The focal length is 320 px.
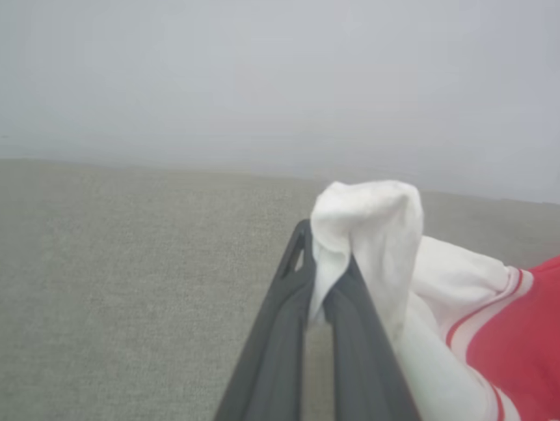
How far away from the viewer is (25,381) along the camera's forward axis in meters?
0.216

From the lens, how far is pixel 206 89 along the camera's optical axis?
0.527 metres

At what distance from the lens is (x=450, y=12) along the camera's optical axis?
0.458 m

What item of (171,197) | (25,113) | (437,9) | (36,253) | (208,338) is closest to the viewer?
(208,338)

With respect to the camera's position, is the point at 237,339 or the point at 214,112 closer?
the point at 237,339

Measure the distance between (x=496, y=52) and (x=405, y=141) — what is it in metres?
0.218

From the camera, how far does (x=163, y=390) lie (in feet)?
0.711

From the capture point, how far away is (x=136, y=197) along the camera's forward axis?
37.5 centimetres

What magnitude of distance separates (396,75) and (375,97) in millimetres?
49

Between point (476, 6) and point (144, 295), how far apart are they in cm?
60.1

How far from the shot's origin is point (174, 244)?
0.318 meters

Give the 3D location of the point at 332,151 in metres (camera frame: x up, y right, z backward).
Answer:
(0.114, 0.101, -0.603)

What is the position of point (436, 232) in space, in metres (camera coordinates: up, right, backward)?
(-0.028, 0.193, -0.373)

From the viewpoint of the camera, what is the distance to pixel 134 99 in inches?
21.06

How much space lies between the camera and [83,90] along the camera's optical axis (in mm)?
525

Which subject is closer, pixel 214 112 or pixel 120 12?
pixel 120 12

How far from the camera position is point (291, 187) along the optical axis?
425 mm

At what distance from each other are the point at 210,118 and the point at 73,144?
229 millimetres

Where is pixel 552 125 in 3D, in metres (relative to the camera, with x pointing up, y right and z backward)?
(0.182, 0.577, -0.584)

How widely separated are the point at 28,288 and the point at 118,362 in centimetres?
10.1

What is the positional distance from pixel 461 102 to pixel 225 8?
0.434m

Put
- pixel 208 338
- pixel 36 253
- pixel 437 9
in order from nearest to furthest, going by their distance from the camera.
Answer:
pixel 208 338 → pixel 36 253 → pixel 437 9

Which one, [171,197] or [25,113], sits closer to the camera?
[171,197]
